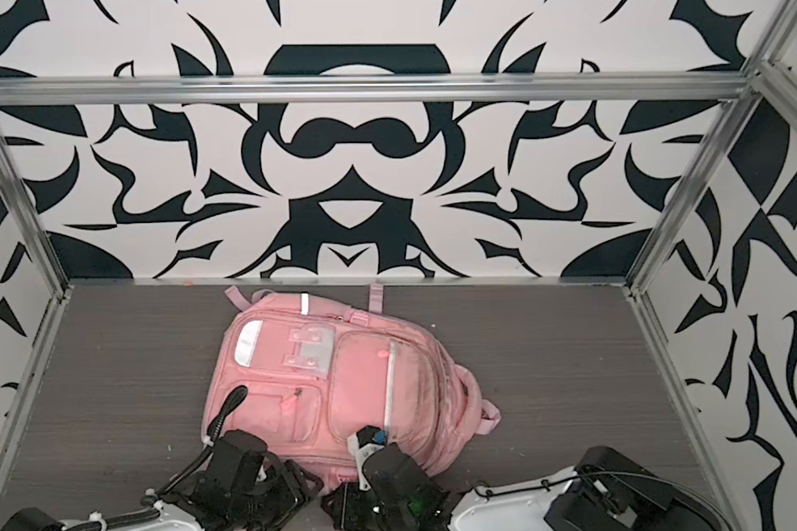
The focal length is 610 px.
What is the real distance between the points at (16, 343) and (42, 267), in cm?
15.9
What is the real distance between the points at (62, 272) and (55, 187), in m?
0.21
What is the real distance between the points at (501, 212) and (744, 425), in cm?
54.4
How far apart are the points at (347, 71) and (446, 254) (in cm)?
44.1
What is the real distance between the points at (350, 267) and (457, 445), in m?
0.47
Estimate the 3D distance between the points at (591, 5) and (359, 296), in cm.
59.8
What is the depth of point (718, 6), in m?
0.89
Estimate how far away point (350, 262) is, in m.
1.26
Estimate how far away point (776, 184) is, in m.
0.92
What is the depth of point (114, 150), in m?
1.06
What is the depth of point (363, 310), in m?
1.18
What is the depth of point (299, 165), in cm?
108.6
